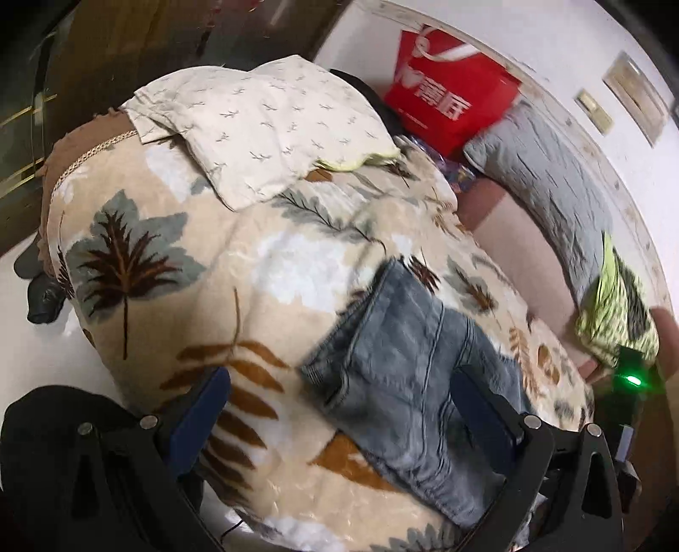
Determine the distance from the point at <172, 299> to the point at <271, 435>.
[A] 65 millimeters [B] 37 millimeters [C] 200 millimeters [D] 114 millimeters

[D] 114 millimeters

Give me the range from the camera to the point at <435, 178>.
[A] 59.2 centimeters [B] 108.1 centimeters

[A] 59.2 centimeters

